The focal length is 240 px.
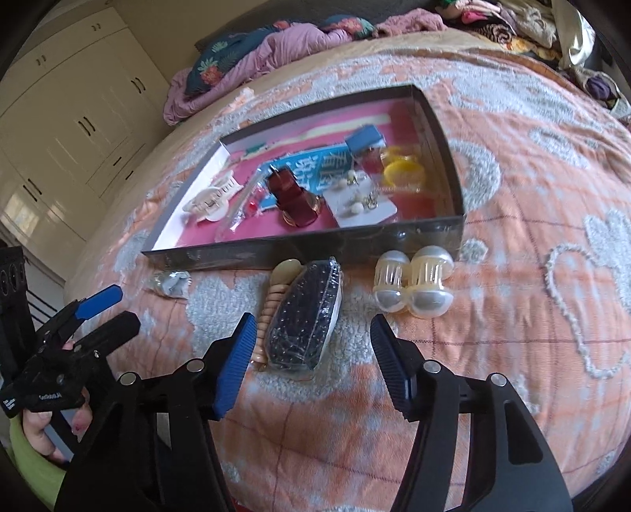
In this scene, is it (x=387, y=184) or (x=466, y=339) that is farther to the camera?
(x=387, y=184)

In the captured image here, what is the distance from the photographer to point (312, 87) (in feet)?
1.50

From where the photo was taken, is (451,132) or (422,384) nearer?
(422,384)

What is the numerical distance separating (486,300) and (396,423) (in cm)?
8.3

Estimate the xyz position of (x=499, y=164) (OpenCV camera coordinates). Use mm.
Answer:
(153, -79, 145)

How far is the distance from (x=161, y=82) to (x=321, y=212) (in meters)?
3.13

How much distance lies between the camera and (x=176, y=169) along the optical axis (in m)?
0.50

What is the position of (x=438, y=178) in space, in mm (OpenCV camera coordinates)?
(89, -57, 149)

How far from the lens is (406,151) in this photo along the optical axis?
0.623 feet

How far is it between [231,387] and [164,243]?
0.24 meters

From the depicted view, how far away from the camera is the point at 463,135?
18.4 cm

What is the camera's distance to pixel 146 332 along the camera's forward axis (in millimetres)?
215

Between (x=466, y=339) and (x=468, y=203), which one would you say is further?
(x=468, y=203)

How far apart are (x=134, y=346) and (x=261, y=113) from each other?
48.5 cm

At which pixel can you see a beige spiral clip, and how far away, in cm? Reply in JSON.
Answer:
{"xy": [272, 299], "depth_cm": 16.2}

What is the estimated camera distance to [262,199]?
0.768ft

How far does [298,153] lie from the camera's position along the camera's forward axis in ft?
0.87

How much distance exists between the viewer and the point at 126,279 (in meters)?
0.30
